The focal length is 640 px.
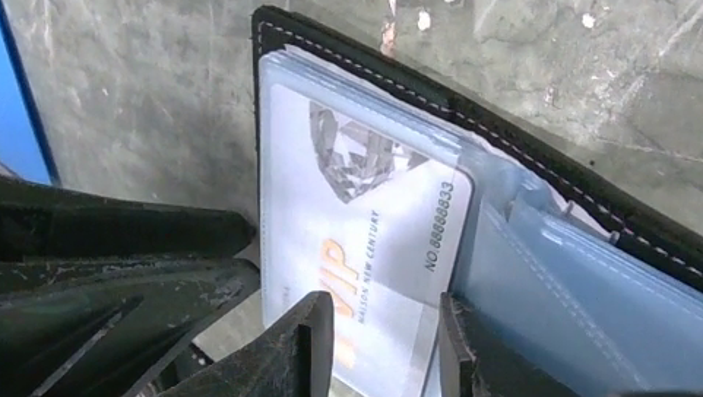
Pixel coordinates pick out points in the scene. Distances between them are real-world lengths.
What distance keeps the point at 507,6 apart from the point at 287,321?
7.1 centimetres

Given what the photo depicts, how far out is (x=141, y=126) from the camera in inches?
9.85

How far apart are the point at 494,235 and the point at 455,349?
0.031 metres

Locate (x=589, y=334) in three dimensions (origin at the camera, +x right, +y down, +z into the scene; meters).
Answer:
(0.045, 0.026, 0.115)

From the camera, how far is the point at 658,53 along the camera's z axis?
95mm

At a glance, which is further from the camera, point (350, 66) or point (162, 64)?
point (162, 64)

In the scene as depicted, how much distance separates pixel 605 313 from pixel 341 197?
0.068 meters

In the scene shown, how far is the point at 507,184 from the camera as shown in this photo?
121 millimetres

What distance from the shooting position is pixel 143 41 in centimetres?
22.1

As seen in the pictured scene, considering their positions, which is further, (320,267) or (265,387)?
(320,267)

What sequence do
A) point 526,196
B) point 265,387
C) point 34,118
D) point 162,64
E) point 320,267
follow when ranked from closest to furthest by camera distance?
point 265,387, point 526,196, point 320,267, point 162,64, point 34,118

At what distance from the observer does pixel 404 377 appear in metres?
0.167

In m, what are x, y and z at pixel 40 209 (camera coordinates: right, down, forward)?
(-0.088, 0.003, 0.189)

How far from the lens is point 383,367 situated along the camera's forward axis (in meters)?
0.171

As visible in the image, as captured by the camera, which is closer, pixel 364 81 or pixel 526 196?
pixel 526 196

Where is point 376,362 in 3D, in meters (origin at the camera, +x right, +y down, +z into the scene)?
(0.007, 0.045, 0.173)

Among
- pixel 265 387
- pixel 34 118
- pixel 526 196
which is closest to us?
pixel 265 387

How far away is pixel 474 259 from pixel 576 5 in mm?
55

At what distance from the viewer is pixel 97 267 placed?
0.178 meters

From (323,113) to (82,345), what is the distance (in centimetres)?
9.9

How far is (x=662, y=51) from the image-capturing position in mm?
95

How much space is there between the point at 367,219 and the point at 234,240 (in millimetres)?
74

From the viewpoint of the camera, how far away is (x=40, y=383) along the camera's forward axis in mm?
182
